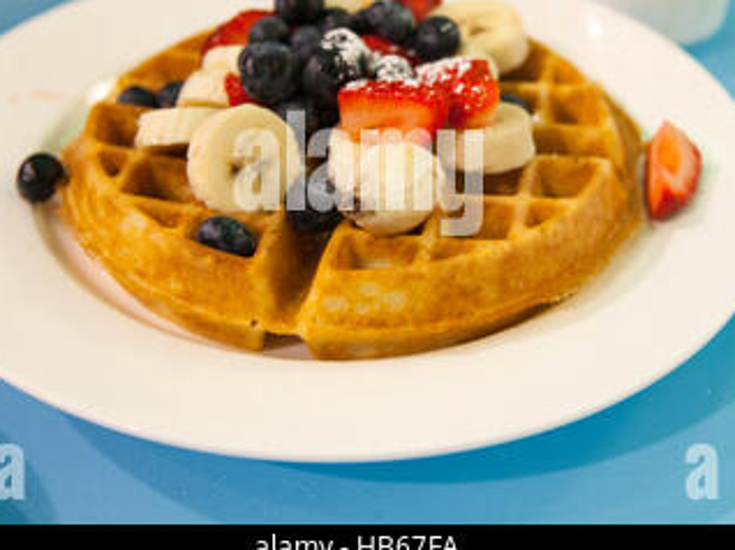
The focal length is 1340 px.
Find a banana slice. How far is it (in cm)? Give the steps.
Pixel: (243, 160)
Edge pixels: (188, 169), (299, 149)
Apparent span = sqrt((299 - 188)^2 + (169 - 149)^2) = 113 px
Physical span: about 3.6 cm
Distance from the camera = focal length * physical span / apparent span = 1340 * 3.6 / 113 = 42.7 cm
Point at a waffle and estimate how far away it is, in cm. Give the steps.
Pixel: (354, 262)
Edge pixels: (82, 243), (641, 216)
Apparent span = sqrt((641 - 82)^2 + (243 - 216)^2) = 560 px
Physical span: about 17.7 cm
Distance from the camera = focal length * physical span / apparent span = 1340 * 17.7 / 560 = 42.4 cm
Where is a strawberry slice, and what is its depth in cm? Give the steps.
Pixel: (394, 107)
Edge pixels: (338, 105), (447, 107)
Apparent span = sqrt((447 - 338)^2 + (107 - 105)^2) = 109 px
Physical span: about 3.4 cm
Distance from the camera = focal length * physical span / apparent span = 1340 * 3.4 / 109 = 41.8 cm
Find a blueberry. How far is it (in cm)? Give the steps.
Pixel: (269, 72)
Edge pixels: (250, 45), (285, 98)
Apparent span = sqrt((285 - 250)^2 + (98 - 45)^2) = 64 px
Physical span: about 2.1 cm
Distance from the camera = focal length * physical span / apparent span = 1340 * 2.1 / 64 = 44.0 cm
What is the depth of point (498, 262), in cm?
41.3
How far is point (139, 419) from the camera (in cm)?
36.2
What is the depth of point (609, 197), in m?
0.442
